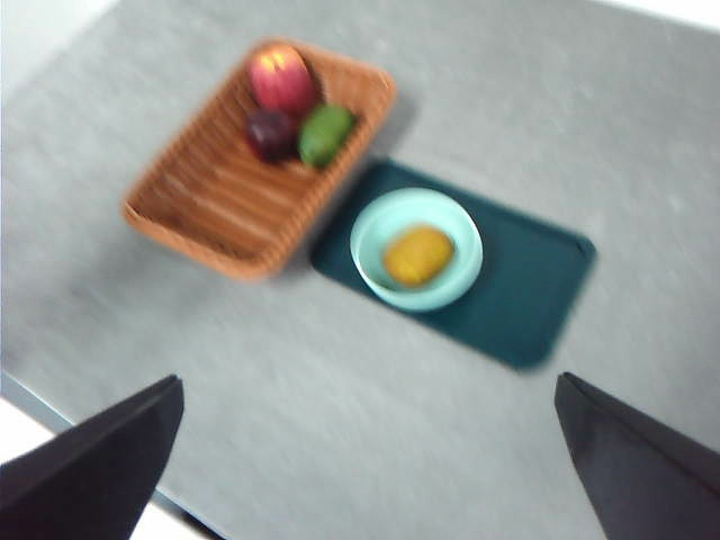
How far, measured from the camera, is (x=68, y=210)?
60.9 centimetres

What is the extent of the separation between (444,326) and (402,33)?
0.418 m

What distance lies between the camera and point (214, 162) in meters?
0.594

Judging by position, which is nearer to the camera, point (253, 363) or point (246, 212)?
point (253, 363)

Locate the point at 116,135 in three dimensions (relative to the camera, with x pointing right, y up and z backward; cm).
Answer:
(-32.3, 17.0, -65.3)

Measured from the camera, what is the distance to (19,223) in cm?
60.8

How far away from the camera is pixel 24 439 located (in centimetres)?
49.2

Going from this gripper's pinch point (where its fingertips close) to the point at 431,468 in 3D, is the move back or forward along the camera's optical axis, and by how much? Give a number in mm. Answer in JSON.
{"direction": "forward", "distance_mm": 324}

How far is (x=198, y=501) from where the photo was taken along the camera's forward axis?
453mm

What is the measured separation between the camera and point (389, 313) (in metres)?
0.515

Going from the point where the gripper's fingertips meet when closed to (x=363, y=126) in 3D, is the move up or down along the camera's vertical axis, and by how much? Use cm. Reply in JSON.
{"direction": "up", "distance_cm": 18.2}

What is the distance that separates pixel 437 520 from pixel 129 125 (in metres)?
0.587

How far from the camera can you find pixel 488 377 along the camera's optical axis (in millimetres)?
476

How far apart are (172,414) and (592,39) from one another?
70.0 centimetres

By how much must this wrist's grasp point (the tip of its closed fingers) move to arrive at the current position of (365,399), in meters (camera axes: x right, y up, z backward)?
(-0.005, -0.095, -0.355)

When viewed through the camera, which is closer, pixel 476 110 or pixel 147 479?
pixel 147 479

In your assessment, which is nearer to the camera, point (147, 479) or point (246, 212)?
point (147, 479)

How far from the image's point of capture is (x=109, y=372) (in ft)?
1.687

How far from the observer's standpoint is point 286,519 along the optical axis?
1.444 feet

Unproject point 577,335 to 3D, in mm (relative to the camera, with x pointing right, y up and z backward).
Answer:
(198, -64, -484)

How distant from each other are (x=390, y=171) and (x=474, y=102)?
0.462 ft

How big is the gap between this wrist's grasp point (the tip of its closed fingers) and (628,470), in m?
0.056

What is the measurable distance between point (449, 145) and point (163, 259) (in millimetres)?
350

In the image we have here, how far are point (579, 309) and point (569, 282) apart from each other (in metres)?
0.028

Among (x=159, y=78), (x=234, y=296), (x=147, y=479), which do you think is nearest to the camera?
(x=147, y=479)

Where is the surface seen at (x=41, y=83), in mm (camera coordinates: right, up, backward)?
(-459, 259, -711)

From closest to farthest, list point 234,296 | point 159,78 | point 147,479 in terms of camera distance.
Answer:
1. point 147,479
2. point 234,296
3. point 159,78
